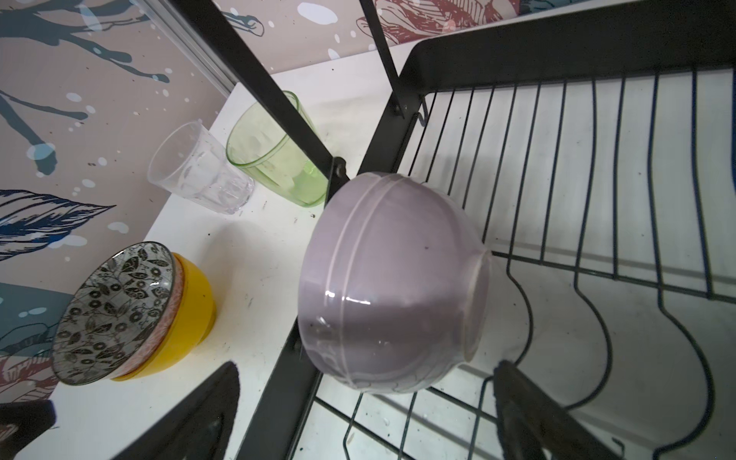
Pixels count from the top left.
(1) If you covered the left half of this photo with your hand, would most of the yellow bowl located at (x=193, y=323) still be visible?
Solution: No
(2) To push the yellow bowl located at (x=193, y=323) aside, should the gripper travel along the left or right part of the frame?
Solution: Left
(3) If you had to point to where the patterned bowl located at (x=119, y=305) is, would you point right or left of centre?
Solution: Left
